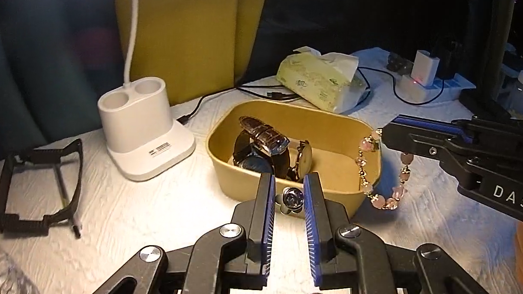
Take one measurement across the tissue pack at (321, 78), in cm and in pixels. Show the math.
Actual size ≈ 14.4 cm
Endpoints: (279, 68), (367, 90)
Apparent size = √((367 − 279)² + (90 − 68)²) = 91 px
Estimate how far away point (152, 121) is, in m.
0.28
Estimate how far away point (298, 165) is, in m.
0.25
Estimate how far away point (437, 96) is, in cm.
44.6
